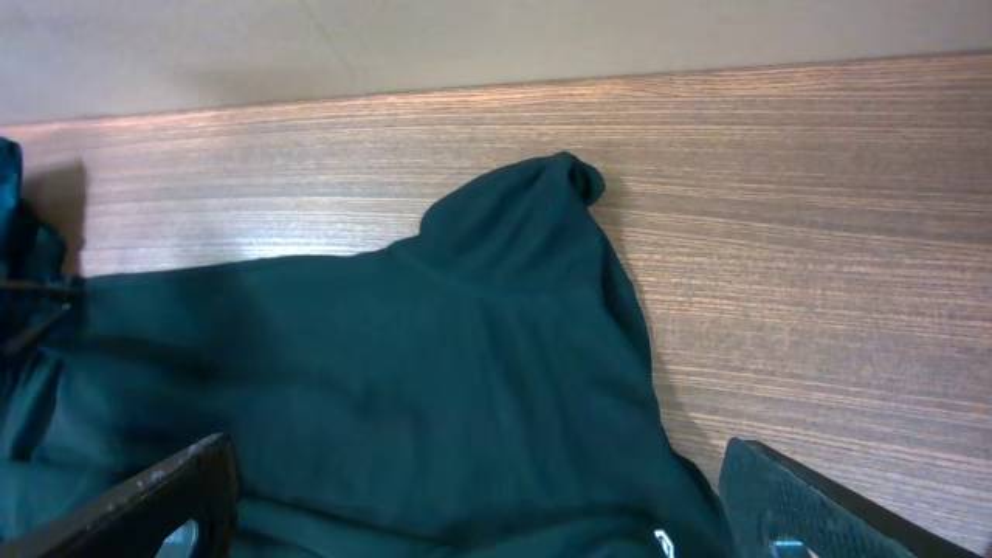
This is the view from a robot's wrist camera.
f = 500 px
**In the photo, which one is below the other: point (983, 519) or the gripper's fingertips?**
point (983, 519)

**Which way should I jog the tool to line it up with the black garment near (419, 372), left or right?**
left

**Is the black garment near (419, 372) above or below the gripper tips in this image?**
above

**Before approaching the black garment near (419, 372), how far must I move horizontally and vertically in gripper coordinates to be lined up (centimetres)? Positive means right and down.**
-5.0, 13.1

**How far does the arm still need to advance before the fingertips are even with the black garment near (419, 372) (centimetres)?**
21.4

